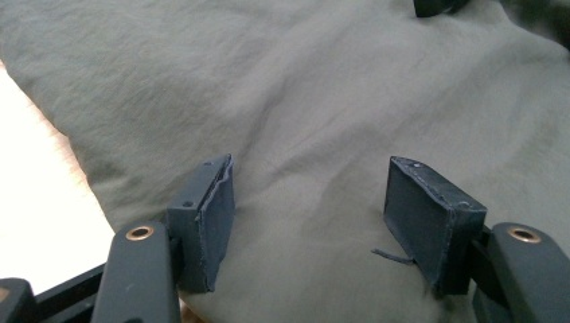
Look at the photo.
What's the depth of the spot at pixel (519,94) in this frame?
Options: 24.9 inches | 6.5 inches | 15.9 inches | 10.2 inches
6.5 inches

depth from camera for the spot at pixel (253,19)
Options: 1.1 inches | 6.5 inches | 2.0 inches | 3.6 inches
6.5 inches

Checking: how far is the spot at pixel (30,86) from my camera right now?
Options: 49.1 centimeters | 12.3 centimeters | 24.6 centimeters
12.3 centimeters

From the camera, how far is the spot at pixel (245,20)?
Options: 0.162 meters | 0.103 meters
0.162 meters

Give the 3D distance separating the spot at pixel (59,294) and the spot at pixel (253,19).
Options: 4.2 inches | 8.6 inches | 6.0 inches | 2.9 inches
6.0 inches

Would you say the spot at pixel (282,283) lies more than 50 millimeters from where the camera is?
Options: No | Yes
Yes

